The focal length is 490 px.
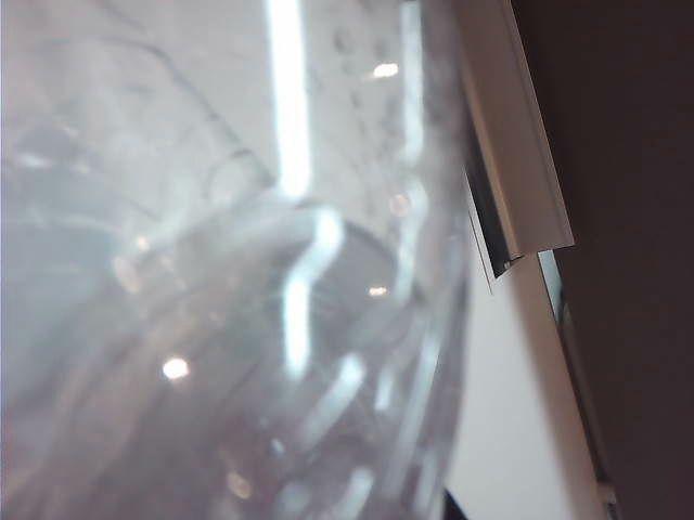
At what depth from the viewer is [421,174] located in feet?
1.348

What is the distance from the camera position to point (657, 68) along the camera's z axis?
458 mm

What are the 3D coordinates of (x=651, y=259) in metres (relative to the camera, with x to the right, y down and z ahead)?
(0.303, 0.001, 0.503)

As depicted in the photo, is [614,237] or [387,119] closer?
[387,119]

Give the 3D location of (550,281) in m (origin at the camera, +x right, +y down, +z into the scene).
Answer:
(0.242, 0.028, 0.608)

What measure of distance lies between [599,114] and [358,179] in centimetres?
29.6

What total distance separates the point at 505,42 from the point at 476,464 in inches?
15.89

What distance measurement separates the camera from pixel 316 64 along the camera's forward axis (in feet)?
1.112

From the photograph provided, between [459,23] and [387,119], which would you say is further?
[459,23]

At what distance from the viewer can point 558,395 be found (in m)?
0.558

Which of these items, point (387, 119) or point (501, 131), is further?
point (501, 131)

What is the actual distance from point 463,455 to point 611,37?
0.407m

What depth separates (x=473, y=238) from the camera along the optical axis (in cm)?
45.8

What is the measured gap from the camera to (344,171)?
34.1 centimetres

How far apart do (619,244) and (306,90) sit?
37.4cm

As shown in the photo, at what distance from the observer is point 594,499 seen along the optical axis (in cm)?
59.2

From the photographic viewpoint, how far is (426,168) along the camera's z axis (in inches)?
16.49

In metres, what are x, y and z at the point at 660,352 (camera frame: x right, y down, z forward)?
(0.323, 0.099, 0.521)

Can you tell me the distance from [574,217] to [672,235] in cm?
9.2

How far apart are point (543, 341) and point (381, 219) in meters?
0.303

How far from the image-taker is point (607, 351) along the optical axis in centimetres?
55.3
